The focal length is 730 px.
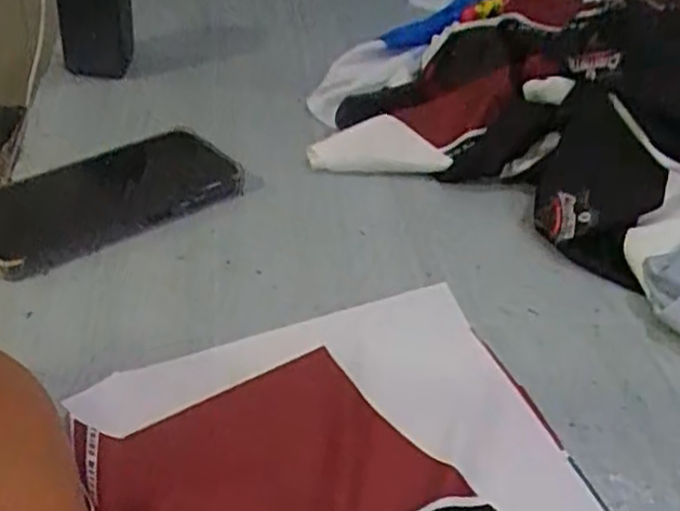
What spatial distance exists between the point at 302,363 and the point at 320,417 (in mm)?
37

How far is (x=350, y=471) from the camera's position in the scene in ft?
1.085

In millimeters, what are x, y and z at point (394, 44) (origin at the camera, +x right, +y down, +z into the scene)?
(51, -198, 686)

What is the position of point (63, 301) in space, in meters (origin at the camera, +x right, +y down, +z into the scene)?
(-0.154, 0.026, 0.405)

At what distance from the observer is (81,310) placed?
40.2 cm

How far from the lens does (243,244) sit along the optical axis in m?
0.460

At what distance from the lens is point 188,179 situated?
0.501 metres

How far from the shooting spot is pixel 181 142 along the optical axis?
525 mm

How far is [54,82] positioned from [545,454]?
0.498 m

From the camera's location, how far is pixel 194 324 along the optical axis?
0.401 meters

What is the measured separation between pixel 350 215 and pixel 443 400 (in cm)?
15.8

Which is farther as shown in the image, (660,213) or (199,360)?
(660,213)

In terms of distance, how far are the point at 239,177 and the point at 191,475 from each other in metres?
0.238

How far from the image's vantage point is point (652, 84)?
49.5 cm

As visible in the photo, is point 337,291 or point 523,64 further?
point 523,64

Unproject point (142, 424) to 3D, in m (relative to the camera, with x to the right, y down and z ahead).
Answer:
(-0.093, 0.079, 0.343)

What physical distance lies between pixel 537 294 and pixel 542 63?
0.169 meters

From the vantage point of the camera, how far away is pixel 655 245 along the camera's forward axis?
44.4cm

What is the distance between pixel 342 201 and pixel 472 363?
16.8 cm

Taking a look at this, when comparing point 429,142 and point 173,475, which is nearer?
point 173,475

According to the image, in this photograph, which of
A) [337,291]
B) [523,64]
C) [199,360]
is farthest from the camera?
[523,64]

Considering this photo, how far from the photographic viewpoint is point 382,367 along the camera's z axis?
15.45 inches

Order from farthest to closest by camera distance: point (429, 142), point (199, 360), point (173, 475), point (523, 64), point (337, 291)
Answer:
point (429, 142) → point (523, 64) → point (337, 291) → point (199, 360) → point (173, 475)
